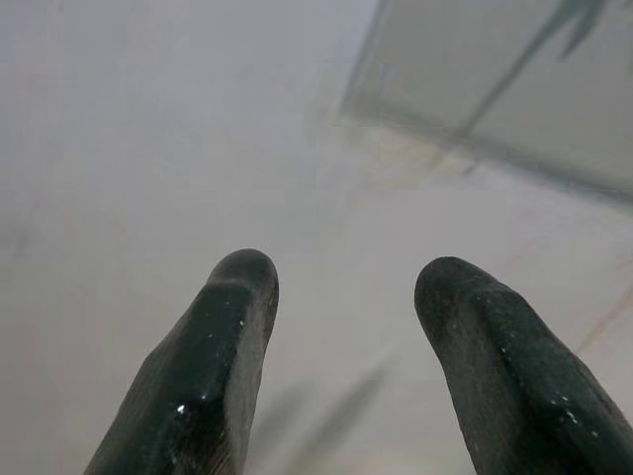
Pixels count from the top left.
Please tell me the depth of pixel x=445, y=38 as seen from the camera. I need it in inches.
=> About 7.9 in.
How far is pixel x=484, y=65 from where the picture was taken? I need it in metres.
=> About 0.206 m.
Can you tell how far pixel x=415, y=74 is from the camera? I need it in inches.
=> About 8.3 in.
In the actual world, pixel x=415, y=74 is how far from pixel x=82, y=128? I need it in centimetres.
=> About 18.5 cm.
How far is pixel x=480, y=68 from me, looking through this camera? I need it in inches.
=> About 8.2 in.
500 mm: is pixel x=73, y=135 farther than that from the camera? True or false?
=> False.
